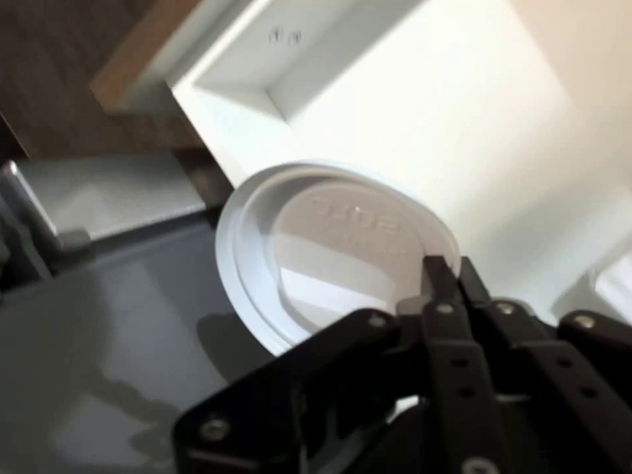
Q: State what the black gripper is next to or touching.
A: The black gripper is at the edge of a round, whitish plastic object that looks like a lid or shallow dish.
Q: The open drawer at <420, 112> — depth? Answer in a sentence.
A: It's roughly 0.295 m from the lens.
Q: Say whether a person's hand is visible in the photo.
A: No, no hand is visible.
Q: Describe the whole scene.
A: A black robot gripper reaches in from the bottom of the view to a round, whitish plastic piece with raised lettering. Behind it are a white, drawer-like compartment and a dark grey surface. Brown wood-like surfaces show at the upper left.
